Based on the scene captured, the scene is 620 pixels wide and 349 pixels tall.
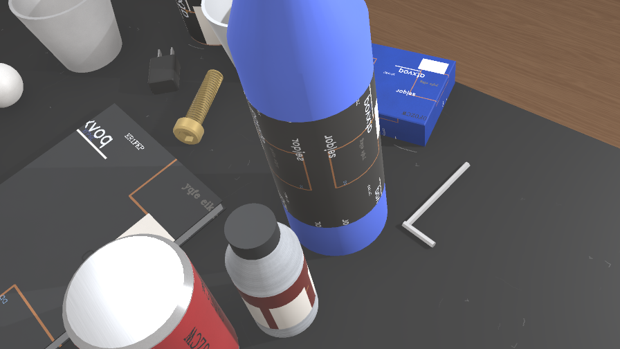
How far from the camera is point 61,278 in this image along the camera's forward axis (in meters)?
0.462

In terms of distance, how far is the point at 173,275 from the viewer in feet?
1.098

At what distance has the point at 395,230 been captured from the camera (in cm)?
45.6

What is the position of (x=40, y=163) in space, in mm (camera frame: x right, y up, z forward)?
(-234, 10, 536)

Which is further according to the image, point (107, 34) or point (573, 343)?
point (107, 34)

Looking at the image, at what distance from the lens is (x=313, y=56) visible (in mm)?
299

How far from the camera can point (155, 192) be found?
0.497 m

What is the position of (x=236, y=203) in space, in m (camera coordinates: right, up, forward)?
(-0.059, -0.023, 0.493)

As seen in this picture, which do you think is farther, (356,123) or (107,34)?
(107,34)

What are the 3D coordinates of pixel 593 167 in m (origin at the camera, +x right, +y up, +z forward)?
(0.212, 0.005, 0.462)

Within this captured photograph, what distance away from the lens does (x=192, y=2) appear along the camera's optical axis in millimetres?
564

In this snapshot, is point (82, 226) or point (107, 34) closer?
point (82, 226)

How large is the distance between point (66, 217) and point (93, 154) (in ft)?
0.207

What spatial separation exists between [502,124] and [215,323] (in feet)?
0.920

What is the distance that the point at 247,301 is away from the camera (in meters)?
0.385

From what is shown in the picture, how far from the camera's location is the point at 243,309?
1.435 feet

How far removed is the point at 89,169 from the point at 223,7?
0.605 feet

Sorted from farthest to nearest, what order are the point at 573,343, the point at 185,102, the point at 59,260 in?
the point at 185,102 > the point at 59,260 > the point at 573,343

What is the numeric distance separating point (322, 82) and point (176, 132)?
247 millimetres

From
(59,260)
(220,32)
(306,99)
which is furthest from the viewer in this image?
(220,32)

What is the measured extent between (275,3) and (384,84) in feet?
0.766

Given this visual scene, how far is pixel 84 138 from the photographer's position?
546 millimetres

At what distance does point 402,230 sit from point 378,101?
0.359ft
